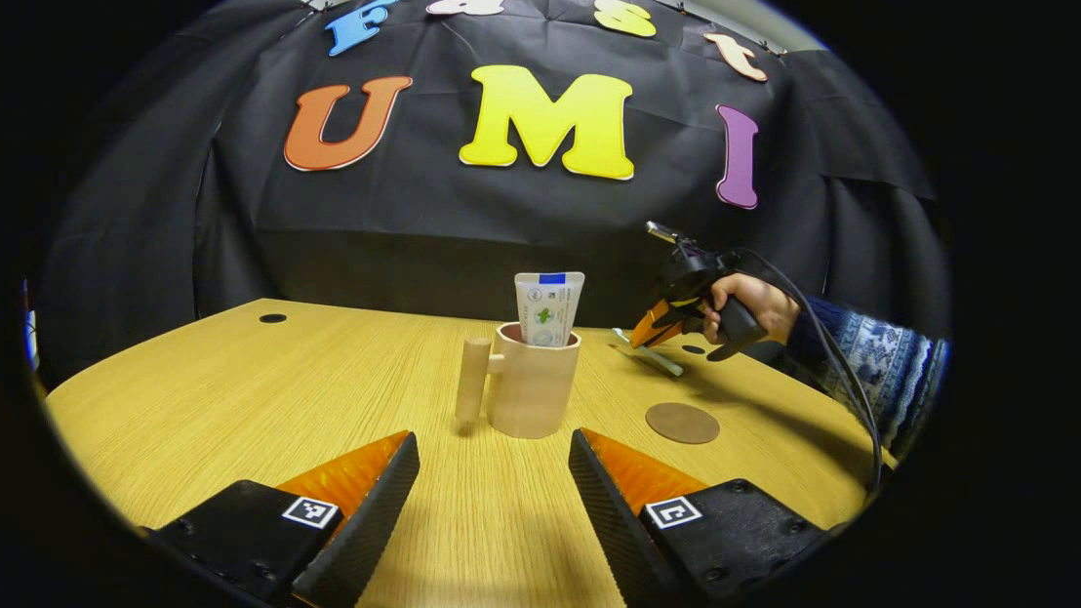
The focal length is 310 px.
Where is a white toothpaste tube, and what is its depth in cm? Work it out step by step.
Pixel: (548, 305)
Opposite edges: (518, 309), (576, 309)
Size in the image = 576 - 518 = 58 px
True size ≈ 4.0 cm
Depth = focal length · true size / size in the image = 310 · 4.0 / 58 = 21.4 cm
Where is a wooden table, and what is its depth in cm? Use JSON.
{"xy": [249, 391], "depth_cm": 21.0}
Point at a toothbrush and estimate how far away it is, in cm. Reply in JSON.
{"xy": [658, 358], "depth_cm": 42.7}
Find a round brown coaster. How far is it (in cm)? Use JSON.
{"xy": [682, 424], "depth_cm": 26.4}
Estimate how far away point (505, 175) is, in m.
0.493
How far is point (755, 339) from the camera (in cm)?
25.3
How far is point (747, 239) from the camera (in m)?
0.511
